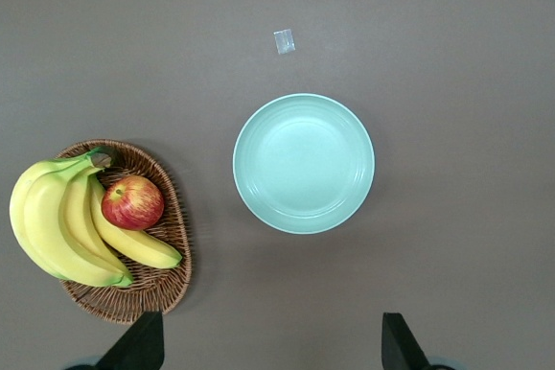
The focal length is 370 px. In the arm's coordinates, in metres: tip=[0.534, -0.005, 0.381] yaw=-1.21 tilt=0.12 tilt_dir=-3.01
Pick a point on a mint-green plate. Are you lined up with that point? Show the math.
Mint-green plate: at (304, 161)
Where the gripper would land: (297, 170)
Offset right in the picture: about 0.010 m
Offset up in the picture: about 0.013 m
Picture right, in the arm's axes = (cos(yaw), sin(yaw)) = (cos(-1.21), sin(-1.21)) = (0.353, -0.936)
Picture up, in the arm's axes = (-sin(yaw), cos(yaw)) = (0.936, 0.353)
Move = offset right * picture right + offset up * picture up = 0.010 * (0.353, -0.936) + 0.013 * (0.936, 0.353) = (0.016, -0.005) m
Target = tip + move = (0.534, -0.005) + (0.016, -0.005) = (0.550, -0.010) m
Distance to move = sqrt(0.016^2 + (-0.005)^2) = 0.017 m
Lined up (within 0.02 m)? 0.017 < 0.02, so yes
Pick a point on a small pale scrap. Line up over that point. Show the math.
Small pale scrap: at (285, 41)
Where the gripper would land: (297, 170)
Offset right in the picture: about -0.014 m
Offset up in the picture: about 0.178 m
Picture right, in the arm's axes = (cos(yaw), sin(yaw)) = (cos(-1.21), sin(-1.21)) = (0.353, -0.936)
Picture up, in the arm's axes = (-sin(yaw), cos(yaw)) = (0.936, 0.353)
Move = offset right * picture right + offset up * picture up = -0.014 * (0.353, -0.936) + 0.178 * (0.936, 0.353) = (0.162, 0.076) m
Target = tip + move = (0.534, -0.005) + (0.162, 0.076) = (0.696, 0.071) m
Distance to move = sqrt(0.162^2 + 0.076^2) = 0.179 m
Lined up already (within 0.02 m)? 0.179 >= 0.02, so no
